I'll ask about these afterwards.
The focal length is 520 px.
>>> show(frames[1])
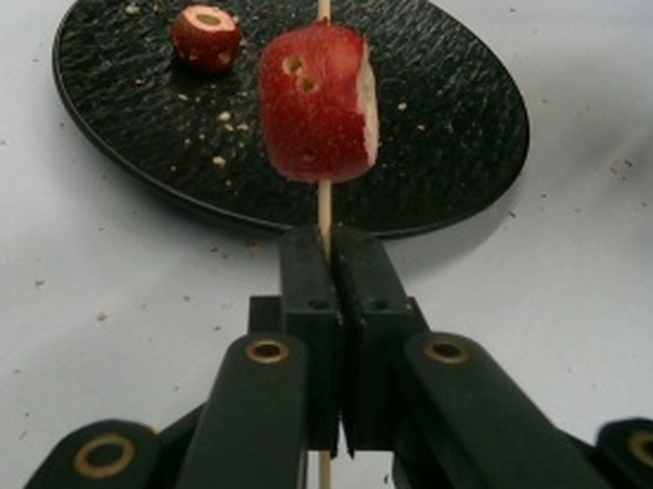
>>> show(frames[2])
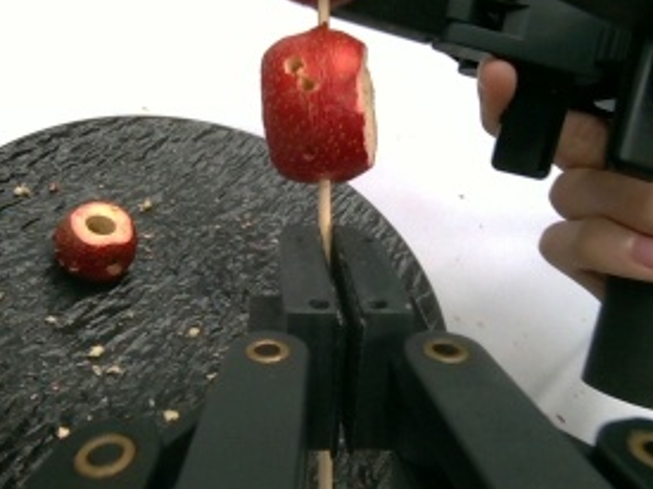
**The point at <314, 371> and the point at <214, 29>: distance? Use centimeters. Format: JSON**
{"answer_cm": 37.2}

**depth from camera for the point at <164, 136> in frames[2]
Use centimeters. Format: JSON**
{"answer_cm": 25.1}

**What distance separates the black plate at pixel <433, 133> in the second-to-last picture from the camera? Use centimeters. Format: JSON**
{"answer_cm": 23.3}

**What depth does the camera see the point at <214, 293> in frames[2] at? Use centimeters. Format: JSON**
{"answer_cm": 21.1}

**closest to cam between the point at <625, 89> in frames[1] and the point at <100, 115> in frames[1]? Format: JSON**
{"answer": "point at <100, 115> in frames[1]"}

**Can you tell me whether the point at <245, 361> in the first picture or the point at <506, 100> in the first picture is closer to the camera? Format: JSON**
{"answer": "point at <245, 361> in the first picture"}

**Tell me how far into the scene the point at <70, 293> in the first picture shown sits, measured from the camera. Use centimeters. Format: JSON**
{"answer_cm": 15.6}

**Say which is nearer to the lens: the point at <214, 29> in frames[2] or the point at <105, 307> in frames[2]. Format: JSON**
{"answer": "point at <105, 307> in frames[2]"}

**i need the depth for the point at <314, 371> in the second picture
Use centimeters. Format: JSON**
{"answer_cm": 8.0}

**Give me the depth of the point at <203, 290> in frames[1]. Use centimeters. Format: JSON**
{"answer_cm": 16.9}

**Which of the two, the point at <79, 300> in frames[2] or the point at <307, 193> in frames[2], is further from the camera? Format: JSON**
{"answer": "point at <307, 193> in frames[2]"}

